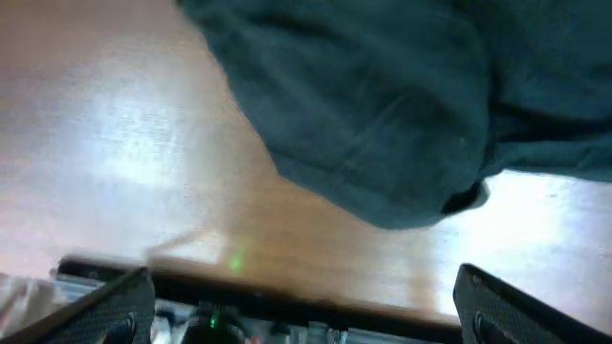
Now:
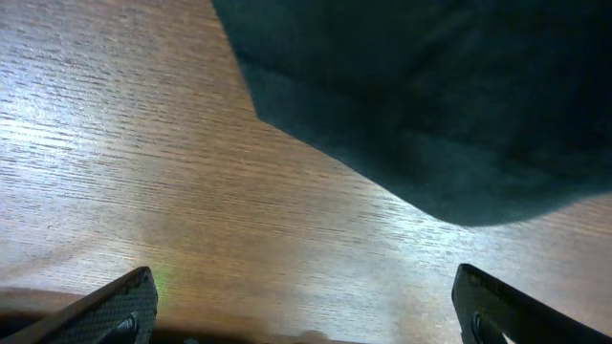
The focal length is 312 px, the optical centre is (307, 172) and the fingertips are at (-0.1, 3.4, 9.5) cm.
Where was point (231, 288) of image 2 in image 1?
[280, 261]
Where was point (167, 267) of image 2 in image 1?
[243, 247]
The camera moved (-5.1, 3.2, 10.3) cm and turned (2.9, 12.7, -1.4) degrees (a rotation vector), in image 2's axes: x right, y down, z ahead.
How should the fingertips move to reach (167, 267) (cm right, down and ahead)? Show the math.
In image 1: (243, 247)
Lens distortion: small
Corrected for the turn = (243, 247) rotated by (-2.9, -12.7, 1.4) degrees = (162, 268)
Parallax in x = 162 − 167 = -5 px, too small to triangulate
Estimated depth ≈ 17.1 cm
Right of the camera = (x − centre x) × depth ÷ focal length = (167 − 307) × 17.1 ÷ 312 = -7.7 cm
Down from the camera = (y − centre y) × depth ÷ focal length = (267 − 172) × 17.1 ÷ 312 = 5.2 cm
Offset = (right, down, depth) − fingertips = (-7.7, 5.2, 17.1) − (-0.1, 3.4, 9.5) = (-7.6, 1.8, 7.6) cm
Would the fingertips close on that exact spot? no
